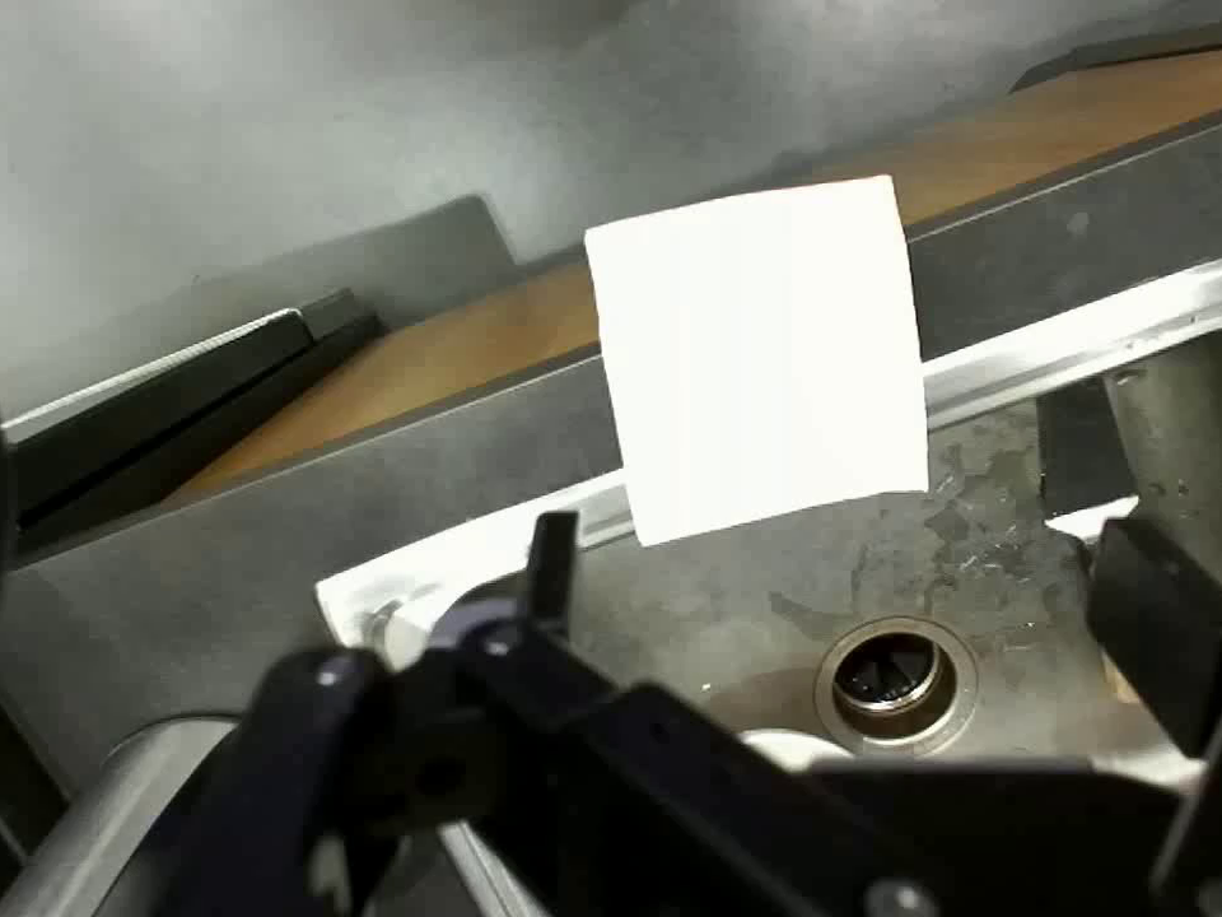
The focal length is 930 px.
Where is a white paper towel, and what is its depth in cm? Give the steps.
Location: (751, 282)
Endpoints: (735, 196), (792, 509)
Span in pixels = √((792 − 735)² + (509 − 196)²) = 318 px
True span ≈ 15.0 cm
Distance = focal length × true span / span in pixels = 930 × 15.0 / 318 = 43.9 cm
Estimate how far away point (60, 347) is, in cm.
125.2
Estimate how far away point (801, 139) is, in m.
1.188
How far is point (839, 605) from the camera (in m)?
0.629
